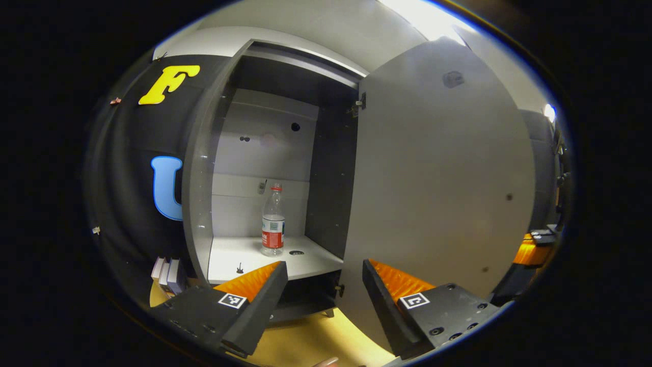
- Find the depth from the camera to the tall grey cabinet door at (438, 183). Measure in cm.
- 21.5 centimeters
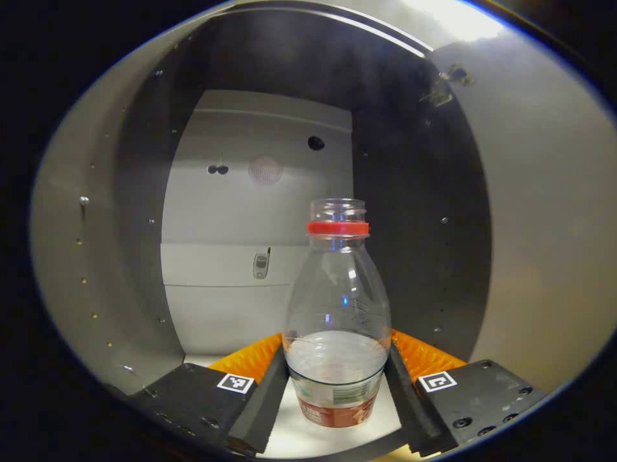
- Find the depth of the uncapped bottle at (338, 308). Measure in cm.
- 8.9 centimeters
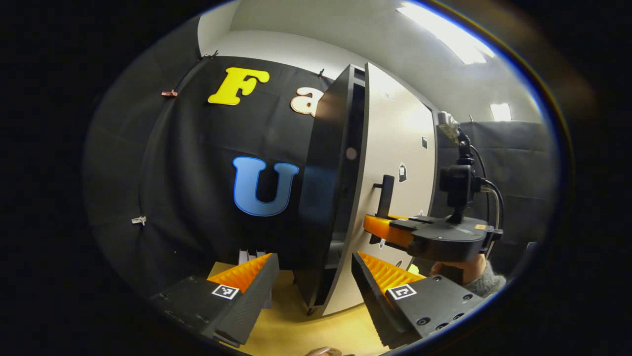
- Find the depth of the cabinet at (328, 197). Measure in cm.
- 36.1 centimeters
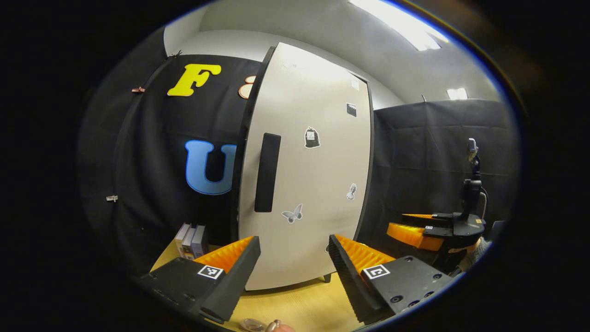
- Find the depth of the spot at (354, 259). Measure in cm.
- 8.5 centimeters
